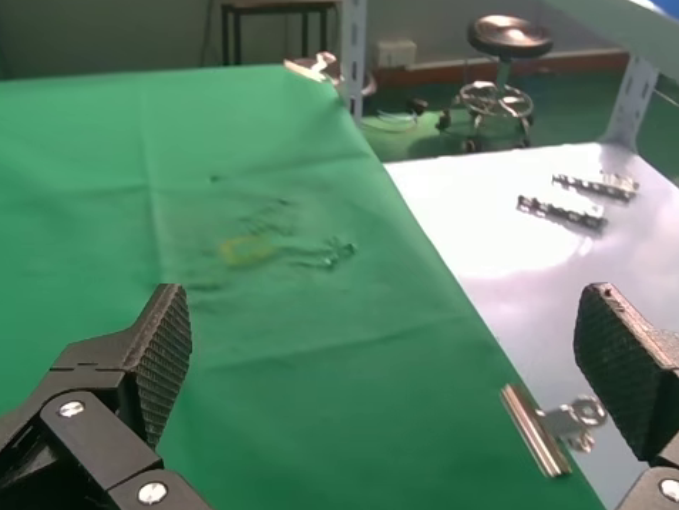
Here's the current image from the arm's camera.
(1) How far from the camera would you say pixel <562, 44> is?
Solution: 106.0 in
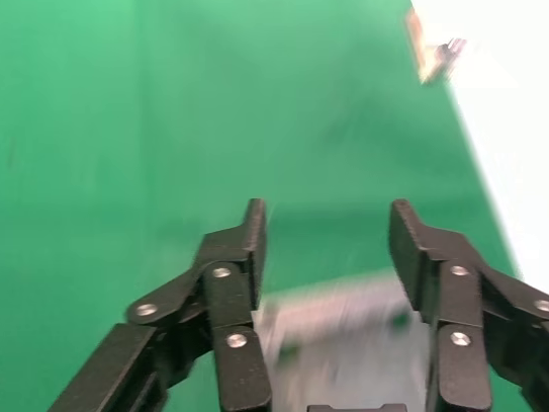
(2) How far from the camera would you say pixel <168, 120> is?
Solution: 11.4 in
